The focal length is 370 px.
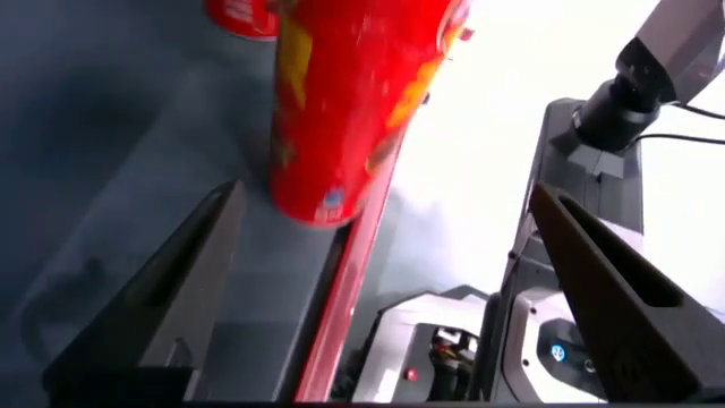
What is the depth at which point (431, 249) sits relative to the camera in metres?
1.273

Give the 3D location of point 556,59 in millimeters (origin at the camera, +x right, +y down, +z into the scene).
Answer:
(937, -733, 1774)

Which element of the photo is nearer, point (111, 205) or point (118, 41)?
point (111, 205)

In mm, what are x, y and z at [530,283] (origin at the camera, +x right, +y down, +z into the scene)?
(204, 86, 449)

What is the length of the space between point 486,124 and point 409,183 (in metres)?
0.497

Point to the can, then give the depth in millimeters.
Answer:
(339, 113), 138 millimeters

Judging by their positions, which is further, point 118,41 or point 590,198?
point 590,198

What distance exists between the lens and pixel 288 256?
0.725 feet

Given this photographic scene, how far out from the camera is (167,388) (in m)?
0.063

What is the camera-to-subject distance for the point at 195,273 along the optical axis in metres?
0.090

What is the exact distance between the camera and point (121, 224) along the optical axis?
209mm

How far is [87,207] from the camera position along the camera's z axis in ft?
0.686

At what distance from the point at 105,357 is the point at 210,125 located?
0.675 feet

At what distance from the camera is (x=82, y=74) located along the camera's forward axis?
0.794 feet

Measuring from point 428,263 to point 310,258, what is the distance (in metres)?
1.068

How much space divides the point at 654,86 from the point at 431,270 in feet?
2.913

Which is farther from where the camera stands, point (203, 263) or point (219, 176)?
point (219, 176)

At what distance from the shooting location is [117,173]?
8.69 inches
